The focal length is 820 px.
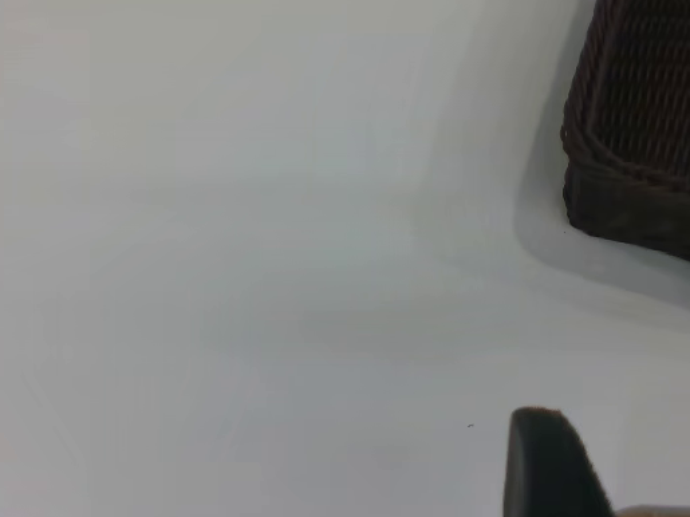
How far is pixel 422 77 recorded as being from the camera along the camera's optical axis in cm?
60.1

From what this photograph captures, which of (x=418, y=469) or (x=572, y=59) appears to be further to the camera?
(x=572, y=59)

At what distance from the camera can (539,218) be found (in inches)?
21.41

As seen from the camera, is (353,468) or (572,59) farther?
(572,59)

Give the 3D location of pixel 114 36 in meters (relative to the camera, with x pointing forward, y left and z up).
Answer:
(0.616, 0.170, 0.163)

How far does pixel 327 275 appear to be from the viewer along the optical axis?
1.715 feet

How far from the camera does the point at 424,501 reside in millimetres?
452

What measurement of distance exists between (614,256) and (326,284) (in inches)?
7.38

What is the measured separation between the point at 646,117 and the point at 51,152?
1.327 feet

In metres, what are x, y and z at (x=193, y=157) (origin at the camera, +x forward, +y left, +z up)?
(0.566, 0.103, 0.069)

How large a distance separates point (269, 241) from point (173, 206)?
70 mm

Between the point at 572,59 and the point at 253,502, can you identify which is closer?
the point at 253,502

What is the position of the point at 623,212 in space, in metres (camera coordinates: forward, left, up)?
(0.492, -0.167, 0.028)

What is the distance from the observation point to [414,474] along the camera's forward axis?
0.460 meters

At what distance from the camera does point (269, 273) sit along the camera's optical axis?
1.715 ft

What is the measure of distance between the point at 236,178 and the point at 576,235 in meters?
0.230

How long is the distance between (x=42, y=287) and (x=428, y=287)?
241 millimetres

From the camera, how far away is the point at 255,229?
0.539m

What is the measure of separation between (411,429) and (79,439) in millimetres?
189

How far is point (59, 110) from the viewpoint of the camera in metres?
0.583

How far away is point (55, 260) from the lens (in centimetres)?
52.6
